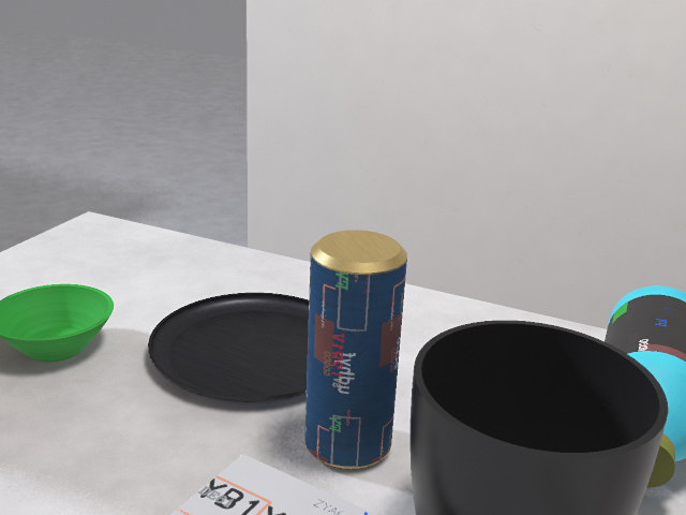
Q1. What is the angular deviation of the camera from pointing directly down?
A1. 66 degrees

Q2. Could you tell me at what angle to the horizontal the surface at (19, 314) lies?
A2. 53 degrees

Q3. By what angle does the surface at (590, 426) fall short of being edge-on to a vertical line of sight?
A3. 5 degrees

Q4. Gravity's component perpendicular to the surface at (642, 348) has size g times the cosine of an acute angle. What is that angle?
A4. 20 degrees

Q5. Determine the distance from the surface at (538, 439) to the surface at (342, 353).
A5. 12.6 centimetres

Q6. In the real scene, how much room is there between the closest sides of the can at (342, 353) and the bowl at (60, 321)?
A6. 16.6 centimetres

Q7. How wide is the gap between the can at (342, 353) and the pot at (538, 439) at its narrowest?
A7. 2.7 centimetres

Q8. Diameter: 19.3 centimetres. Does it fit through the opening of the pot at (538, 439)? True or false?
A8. false

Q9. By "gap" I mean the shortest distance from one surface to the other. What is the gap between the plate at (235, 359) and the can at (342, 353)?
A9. 2.4 centimetres

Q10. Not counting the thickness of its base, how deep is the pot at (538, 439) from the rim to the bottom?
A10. 9.4 centimetres

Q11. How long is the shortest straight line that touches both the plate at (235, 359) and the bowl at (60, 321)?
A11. 3.1 centimetres

